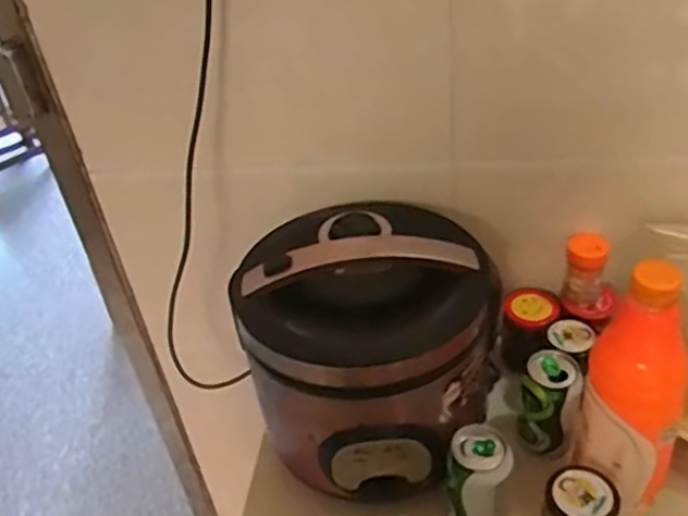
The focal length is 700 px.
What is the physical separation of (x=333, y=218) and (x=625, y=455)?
0.375 meters

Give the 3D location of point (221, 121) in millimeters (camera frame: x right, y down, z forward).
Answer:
(-139, -156, 803)

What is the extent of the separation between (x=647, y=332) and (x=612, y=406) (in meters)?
0.085

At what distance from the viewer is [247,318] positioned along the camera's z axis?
69.4cm

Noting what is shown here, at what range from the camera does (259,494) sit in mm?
730

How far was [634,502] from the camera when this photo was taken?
2.223ft

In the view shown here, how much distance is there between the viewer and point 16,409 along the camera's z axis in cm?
161.9

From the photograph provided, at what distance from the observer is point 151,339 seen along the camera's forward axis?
1023mm

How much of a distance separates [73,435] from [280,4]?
1.170m

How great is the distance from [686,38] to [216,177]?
2002mm

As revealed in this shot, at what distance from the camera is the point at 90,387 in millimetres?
1697

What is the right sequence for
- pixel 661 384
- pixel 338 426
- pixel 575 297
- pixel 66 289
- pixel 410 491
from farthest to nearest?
pixel 66 289, pixel 575 297, pixel 410 491, pixel 338 426, pixel 661 384

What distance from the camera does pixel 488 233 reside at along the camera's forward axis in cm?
81.7

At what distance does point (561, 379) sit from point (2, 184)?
2109 millimetres

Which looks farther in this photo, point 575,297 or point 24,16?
point 575,297

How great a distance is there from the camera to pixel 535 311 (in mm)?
832

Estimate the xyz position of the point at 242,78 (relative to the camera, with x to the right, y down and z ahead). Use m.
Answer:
(-0.113, -0.199, 0.783)

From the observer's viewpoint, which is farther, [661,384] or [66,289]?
[66,289]

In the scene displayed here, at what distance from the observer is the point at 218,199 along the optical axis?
0.835 m

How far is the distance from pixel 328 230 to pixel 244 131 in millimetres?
161

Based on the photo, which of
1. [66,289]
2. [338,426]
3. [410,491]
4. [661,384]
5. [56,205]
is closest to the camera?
[661,384]

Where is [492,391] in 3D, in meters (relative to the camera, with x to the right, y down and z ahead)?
(0.181, 0.162, 0.847)
